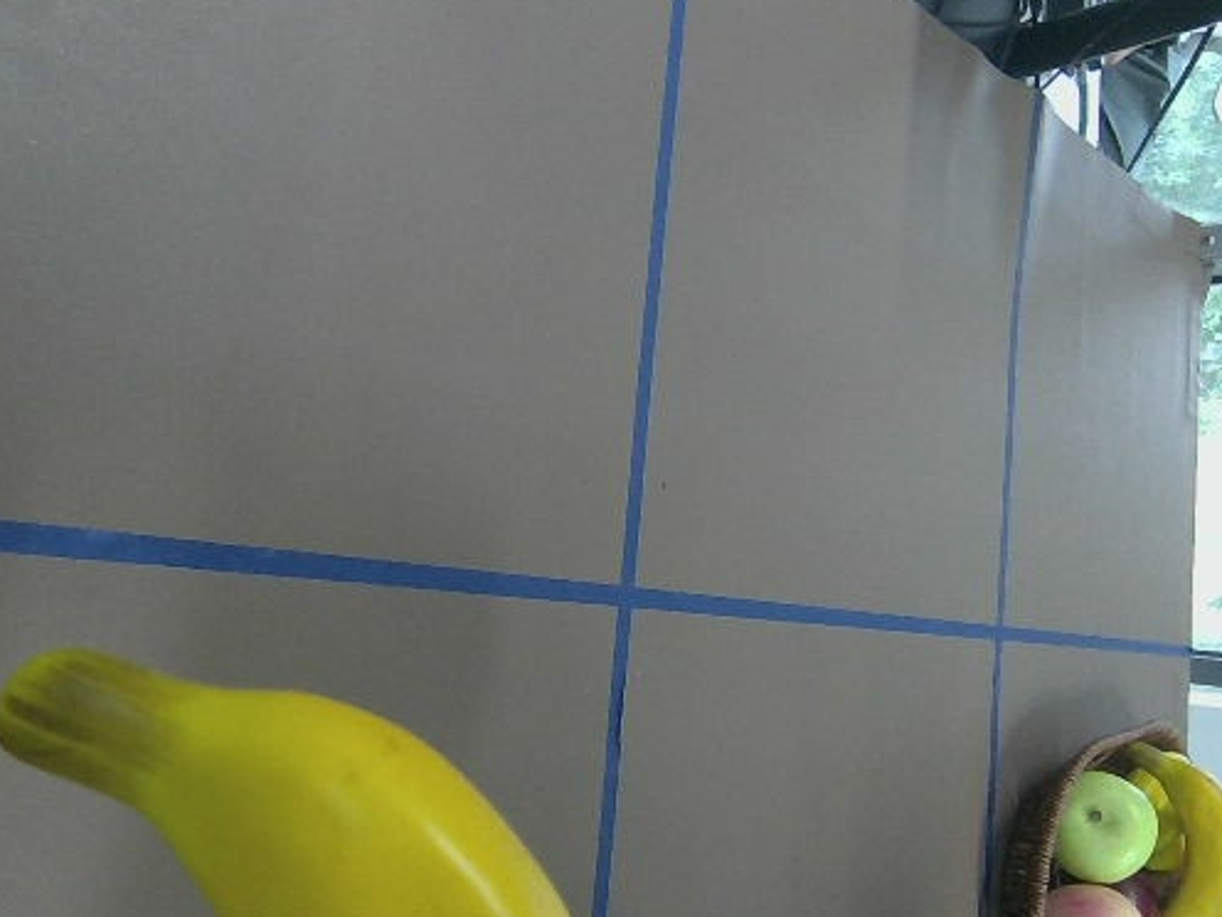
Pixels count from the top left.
### If someone blew on the green apple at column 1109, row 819 from the side facing away from the middle of the photo, which way would it drift in the image, right or left?
1. right 2. left
2

### Suppose a sheet of paper hides the photo's left half. Would most of the green apple be hidden?
1. yes 2. no
2

